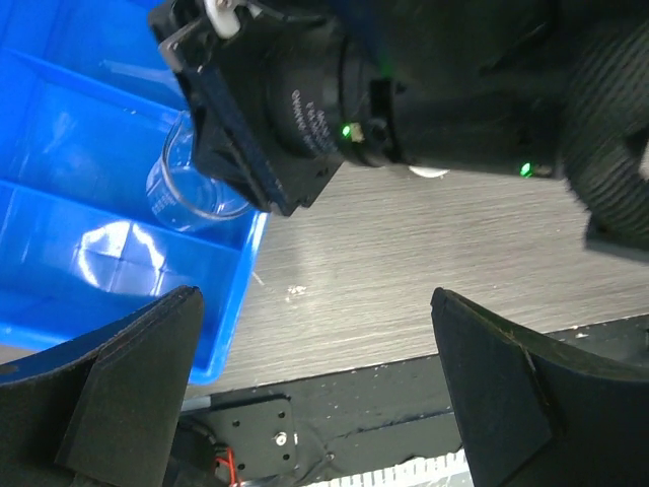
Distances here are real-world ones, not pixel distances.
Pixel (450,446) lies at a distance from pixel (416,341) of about 11.8 cm.
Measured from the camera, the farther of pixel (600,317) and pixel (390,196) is pixel (600,317).
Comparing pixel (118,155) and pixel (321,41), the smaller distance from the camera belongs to pixel (321,41).
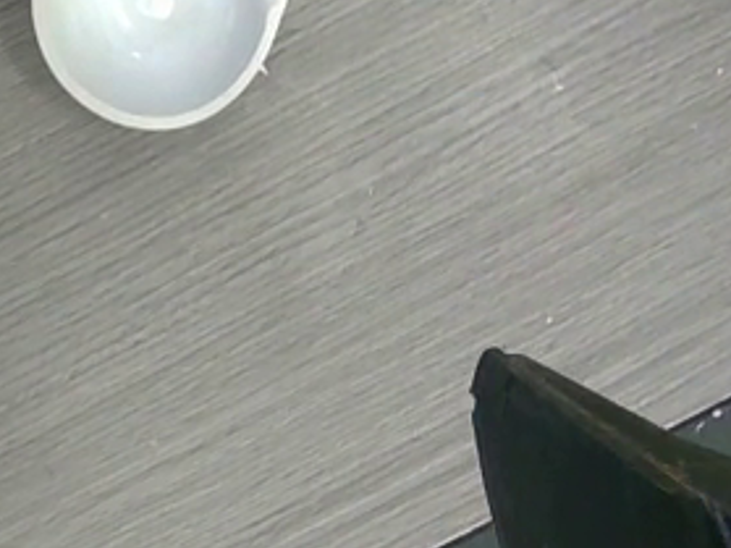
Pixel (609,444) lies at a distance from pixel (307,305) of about 21.7 cm.
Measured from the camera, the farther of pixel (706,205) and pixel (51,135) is pixel (706,205).
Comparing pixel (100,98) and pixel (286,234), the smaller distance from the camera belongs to pixel (100,98).
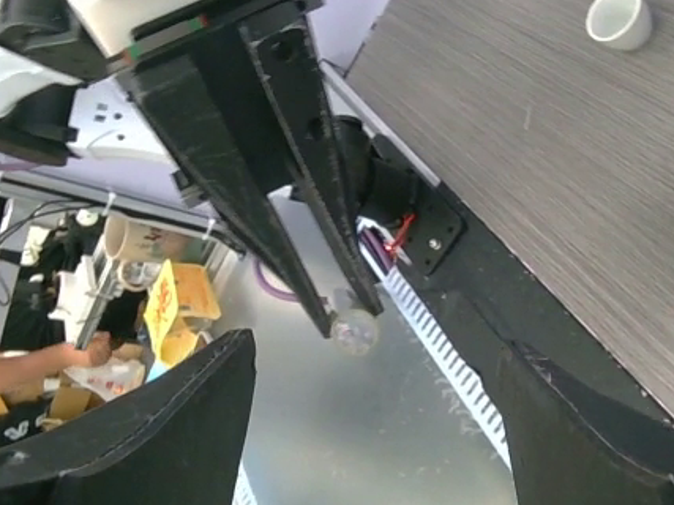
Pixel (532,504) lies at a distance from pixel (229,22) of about 17.6 cm.
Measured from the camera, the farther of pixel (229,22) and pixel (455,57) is pixel (455,57).
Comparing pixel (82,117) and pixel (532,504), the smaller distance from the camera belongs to pixel (532,504).
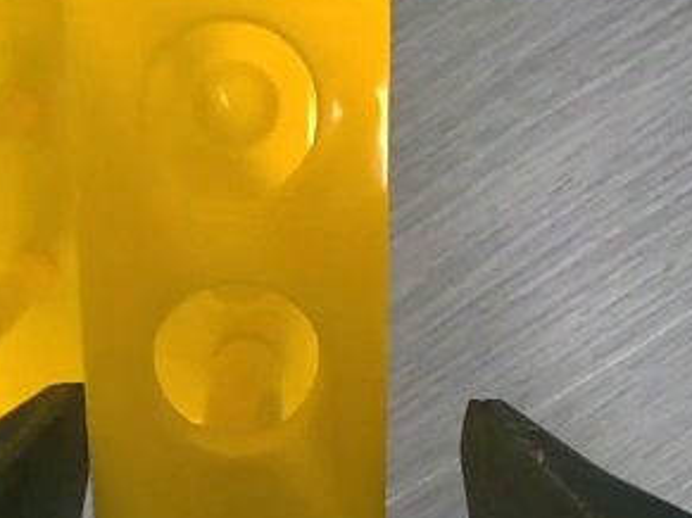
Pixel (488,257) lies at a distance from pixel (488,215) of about 1.0 cm.
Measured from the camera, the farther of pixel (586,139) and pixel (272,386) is pixel (586,139).
